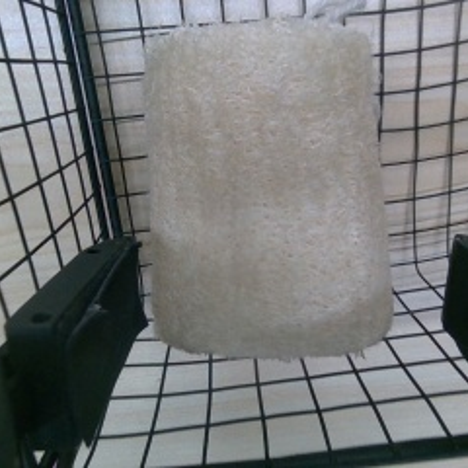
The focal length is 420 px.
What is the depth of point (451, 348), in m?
0.182
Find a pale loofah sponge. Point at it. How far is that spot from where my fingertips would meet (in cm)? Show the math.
Where the fingertips would meet: pixel (287, 262), depth ≈ 11.4 cm
Pale loofah sponge: pixel (273, 289), depth ≈ 9.2 cm
Forward = object depth − fingertip depth = 9.2 − 11.4 = -2.2 cm
Right of the fingertips ≈ -0.5 cm
Down from the fingertips ≈ 0.4 cm
Distance = √(forward² + right² + down²) = √((-2.2)² + (-0.5)² + 0.4²) = 2.3 cm
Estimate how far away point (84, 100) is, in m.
0.134
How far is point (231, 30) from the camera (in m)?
0.082
